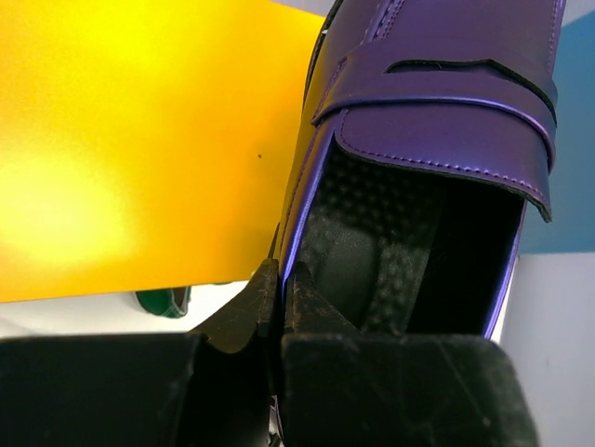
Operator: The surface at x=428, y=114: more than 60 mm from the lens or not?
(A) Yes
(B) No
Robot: A
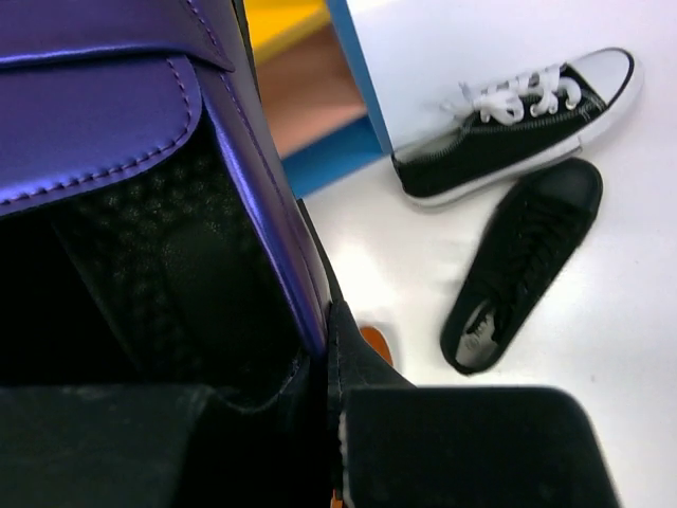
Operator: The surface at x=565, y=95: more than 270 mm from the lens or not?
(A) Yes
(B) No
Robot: A
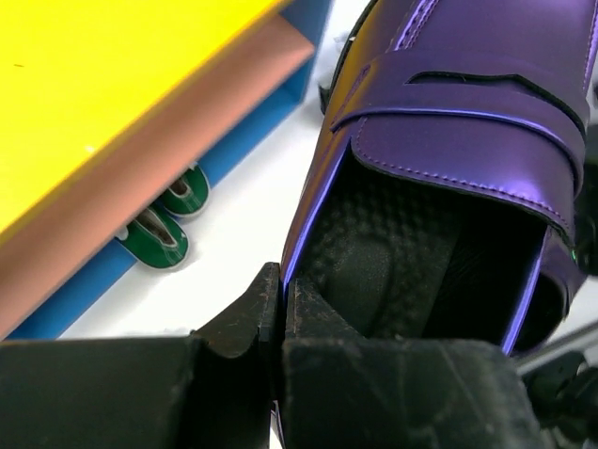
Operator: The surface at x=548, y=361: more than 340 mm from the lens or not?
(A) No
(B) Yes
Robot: B
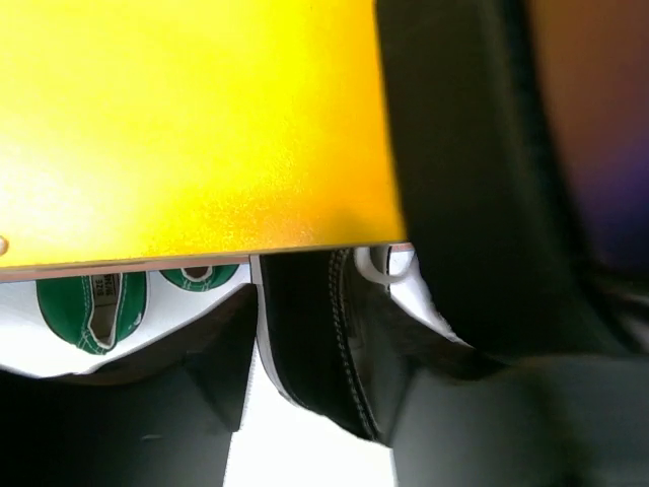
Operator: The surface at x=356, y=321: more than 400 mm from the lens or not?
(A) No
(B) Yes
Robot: A
